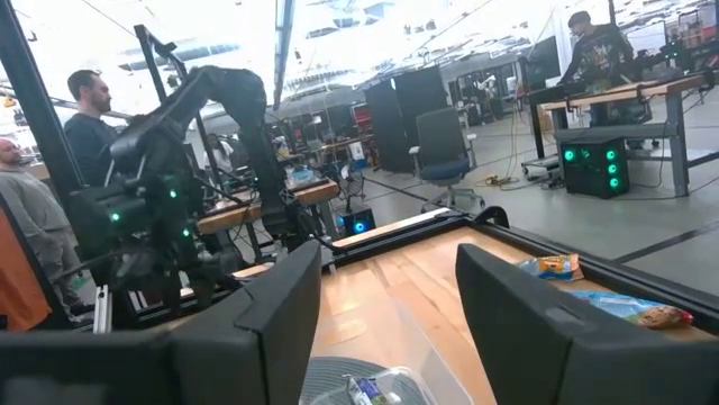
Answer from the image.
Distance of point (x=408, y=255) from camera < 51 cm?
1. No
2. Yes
1
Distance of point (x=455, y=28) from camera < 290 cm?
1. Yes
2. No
2
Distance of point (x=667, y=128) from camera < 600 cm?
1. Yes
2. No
1
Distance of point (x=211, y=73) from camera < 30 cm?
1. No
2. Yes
1
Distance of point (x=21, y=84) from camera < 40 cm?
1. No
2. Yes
1
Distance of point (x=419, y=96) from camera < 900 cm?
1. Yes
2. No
1
